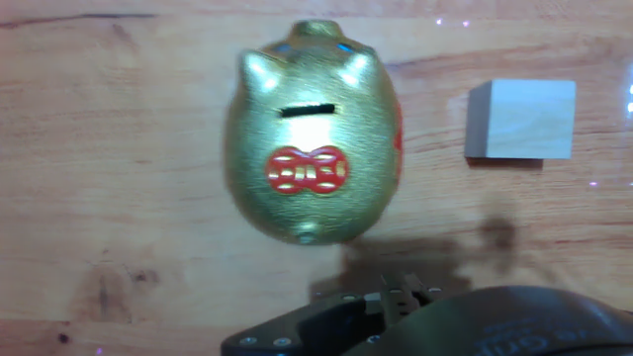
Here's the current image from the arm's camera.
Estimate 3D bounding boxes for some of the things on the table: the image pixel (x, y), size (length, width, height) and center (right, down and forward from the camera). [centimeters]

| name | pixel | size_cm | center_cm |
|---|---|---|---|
| gold piggy bank | [313, 135] | [14.9, 11.2, 12.4] | [0.0, -3.5, 33.0] |
| wooden cube | [530, 119] | [6.5, 5.6, 6.0] | [15.6, -4.4, 35.5] |

